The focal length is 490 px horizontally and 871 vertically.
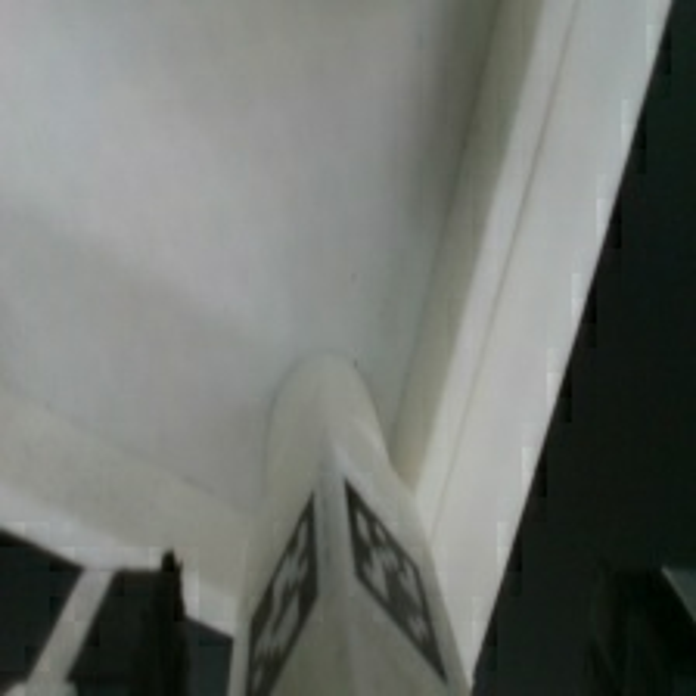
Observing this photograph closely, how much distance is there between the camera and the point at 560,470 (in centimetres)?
16.2

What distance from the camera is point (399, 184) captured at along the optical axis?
0.139 m

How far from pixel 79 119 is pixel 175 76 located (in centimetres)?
2.5

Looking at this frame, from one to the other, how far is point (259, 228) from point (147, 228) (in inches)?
1.16

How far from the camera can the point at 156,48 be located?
125mm

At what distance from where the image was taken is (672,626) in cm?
7.2

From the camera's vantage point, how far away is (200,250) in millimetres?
135

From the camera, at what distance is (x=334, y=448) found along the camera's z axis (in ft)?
0.335

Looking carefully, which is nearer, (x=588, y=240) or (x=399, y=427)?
(x=588, y=240)

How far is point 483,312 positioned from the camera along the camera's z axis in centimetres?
12.0

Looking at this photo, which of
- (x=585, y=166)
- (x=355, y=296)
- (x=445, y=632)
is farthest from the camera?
(x=355, y=296)

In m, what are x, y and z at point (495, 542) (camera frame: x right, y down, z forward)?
(0.038, 0.030, 0.130)

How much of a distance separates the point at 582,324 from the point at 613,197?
0.040 metres

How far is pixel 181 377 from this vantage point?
0.462ft

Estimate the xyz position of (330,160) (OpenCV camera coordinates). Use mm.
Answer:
(-6, -28, 136)

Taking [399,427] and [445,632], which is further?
[399,427]

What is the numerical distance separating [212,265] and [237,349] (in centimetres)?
1.5

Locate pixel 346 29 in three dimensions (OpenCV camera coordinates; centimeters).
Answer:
(-0.2, -4.7, 13.0)

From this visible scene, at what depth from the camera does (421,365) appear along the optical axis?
0.139 m

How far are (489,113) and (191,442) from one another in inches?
3.86

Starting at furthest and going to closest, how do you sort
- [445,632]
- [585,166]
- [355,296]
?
1. [355,296]
2. [585,166]
3. [445,632]

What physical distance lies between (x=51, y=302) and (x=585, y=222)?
138 mm
